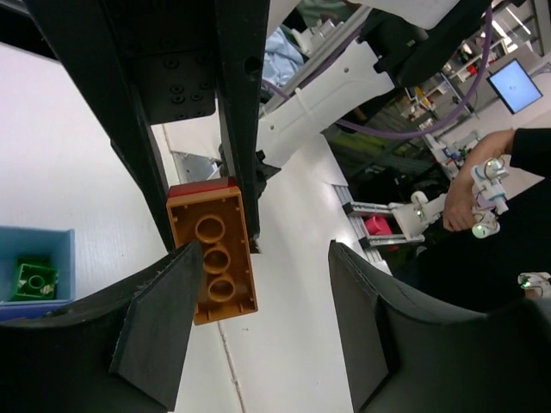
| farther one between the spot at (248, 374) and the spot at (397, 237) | the spot at (397, 237) |
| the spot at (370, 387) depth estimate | 84 millimetres |
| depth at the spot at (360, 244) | 906 millimetres |
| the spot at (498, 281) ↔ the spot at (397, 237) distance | 285 millimetres |
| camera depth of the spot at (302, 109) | 436 millimetres |
